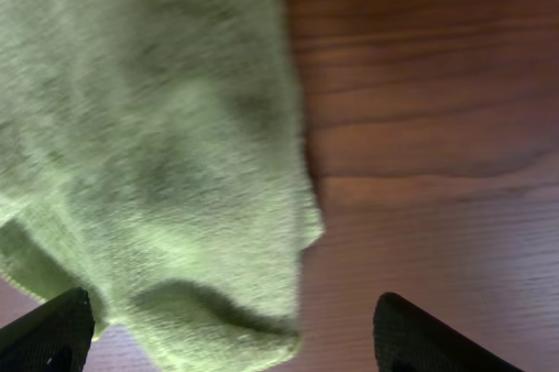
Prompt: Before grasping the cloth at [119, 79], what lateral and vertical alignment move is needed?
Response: left 3.3 cm; up 5.6 cm

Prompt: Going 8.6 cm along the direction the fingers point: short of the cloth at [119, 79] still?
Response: no

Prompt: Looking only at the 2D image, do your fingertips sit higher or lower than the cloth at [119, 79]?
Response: lower

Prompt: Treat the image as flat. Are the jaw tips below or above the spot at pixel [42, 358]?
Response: above

